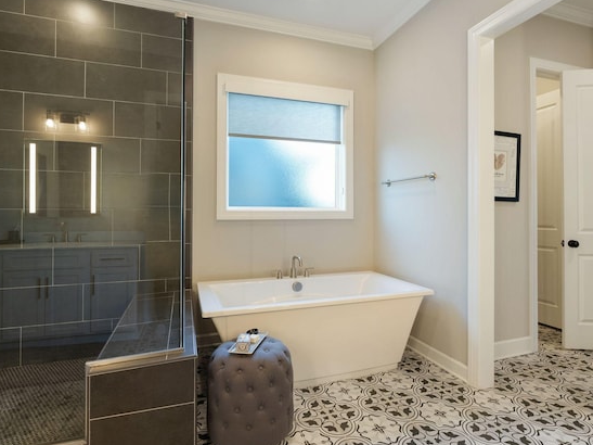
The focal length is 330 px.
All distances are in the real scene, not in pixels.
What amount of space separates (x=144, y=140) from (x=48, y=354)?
1649 mm

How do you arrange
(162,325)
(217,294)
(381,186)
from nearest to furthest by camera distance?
(162,325), (217,294), (381,186)

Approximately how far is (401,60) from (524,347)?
2.53m

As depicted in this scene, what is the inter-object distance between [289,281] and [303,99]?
5.30 feet

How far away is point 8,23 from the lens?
86.4 inches

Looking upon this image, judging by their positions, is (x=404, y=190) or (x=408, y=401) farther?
(x=404, y=190)

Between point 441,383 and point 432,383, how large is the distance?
0.21 feet

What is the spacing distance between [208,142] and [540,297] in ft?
11.6

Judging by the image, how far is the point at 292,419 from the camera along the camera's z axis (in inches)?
63.3

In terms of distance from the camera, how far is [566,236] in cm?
267

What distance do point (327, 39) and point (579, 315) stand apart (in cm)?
317

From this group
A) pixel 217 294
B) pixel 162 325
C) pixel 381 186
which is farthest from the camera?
pixel 381 186

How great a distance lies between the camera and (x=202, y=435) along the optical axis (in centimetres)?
162

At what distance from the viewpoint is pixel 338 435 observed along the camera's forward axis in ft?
5.32

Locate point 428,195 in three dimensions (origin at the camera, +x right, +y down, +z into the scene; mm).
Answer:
(1007, -203, 2488)

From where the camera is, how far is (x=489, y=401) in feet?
6.27

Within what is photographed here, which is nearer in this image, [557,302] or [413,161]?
[413,161]

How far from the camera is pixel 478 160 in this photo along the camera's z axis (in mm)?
2028

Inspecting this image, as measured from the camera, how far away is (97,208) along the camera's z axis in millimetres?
2391

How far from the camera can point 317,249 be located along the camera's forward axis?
3.03 metres

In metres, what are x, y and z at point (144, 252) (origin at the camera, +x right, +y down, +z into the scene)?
(-1.16, 0.23, 2.51)

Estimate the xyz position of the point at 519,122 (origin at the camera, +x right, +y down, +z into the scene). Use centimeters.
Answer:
(173, -78, 253)

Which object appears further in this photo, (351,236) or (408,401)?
(351,236)
